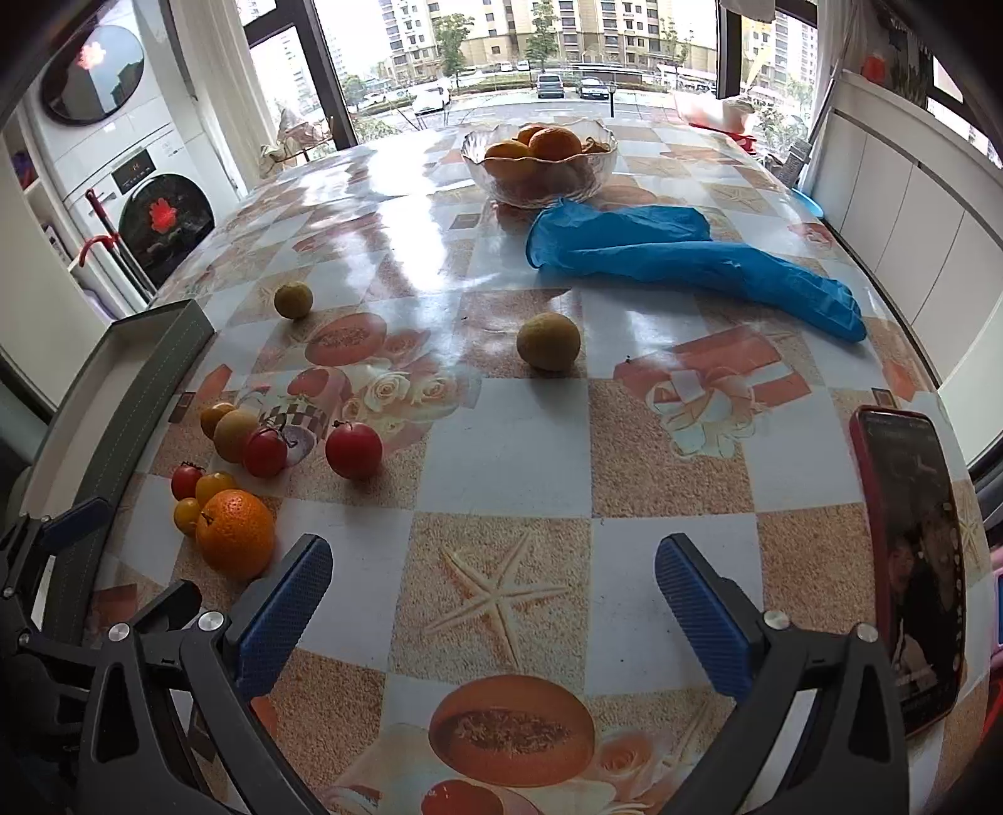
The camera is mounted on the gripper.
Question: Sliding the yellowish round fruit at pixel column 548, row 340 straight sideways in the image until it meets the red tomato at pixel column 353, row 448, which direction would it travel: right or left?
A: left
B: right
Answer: A

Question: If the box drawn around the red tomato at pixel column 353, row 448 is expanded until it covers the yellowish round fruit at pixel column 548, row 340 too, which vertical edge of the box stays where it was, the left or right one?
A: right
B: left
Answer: B

